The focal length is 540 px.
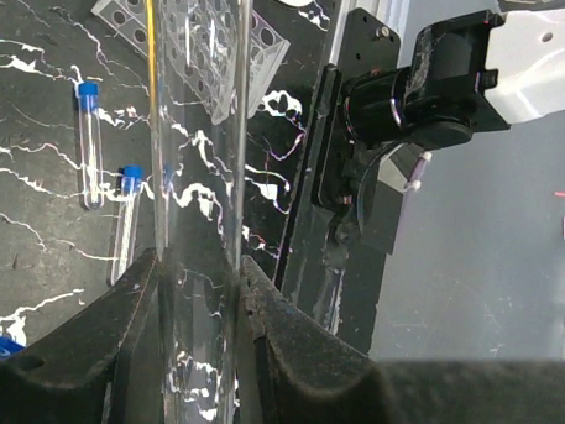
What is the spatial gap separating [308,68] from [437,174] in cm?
20.5

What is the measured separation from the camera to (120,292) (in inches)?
4.13

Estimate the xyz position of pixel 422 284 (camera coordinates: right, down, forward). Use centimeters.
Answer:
(14.1, 7.5, 57.7)

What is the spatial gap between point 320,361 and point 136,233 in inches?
12.01

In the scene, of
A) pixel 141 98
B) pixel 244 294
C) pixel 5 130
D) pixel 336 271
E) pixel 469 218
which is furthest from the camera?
pixel 469 218

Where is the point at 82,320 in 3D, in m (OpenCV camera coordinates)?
(-0.035, 0.019, 0.090)

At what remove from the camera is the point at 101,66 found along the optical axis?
35.3 centimetres

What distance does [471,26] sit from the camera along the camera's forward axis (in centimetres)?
40.2

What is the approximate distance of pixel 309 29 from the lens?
0.485 m

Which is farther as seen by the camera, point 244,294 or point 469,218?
point 469,218

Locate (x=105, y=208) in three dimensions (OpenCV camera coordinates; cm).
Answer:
(-12.1, -0.2, 35.2)

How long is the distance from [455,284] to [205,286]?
54.7cm

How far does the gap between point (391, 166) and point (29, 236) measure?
0.356 m

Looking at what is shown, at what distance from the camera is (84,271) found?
0.341 metres

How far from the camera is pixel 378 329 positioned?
529mm

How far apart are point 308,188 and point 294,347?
0.395 meters

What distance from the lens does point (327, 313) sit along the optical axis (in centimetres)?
48.6

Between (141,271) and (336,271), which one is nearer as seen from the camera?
(141,271)

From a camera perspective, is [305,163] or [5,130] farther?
[305,163]

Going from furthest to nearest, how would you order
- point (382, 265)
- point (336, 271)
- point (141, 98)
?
point (382, 265) → point (336, 271) → point (141, 98)

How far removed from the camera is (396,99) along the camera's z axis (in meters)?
0.449

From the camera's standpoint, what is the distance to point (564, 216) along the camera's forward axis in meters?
0.791

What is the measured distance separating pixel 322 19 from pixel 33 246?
327 millimetres
